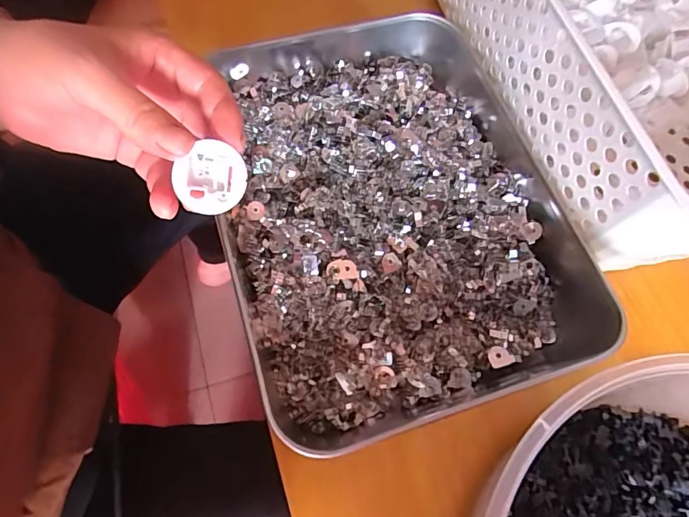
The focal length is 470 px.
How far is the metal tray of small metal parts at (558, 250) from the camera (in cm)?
30.1
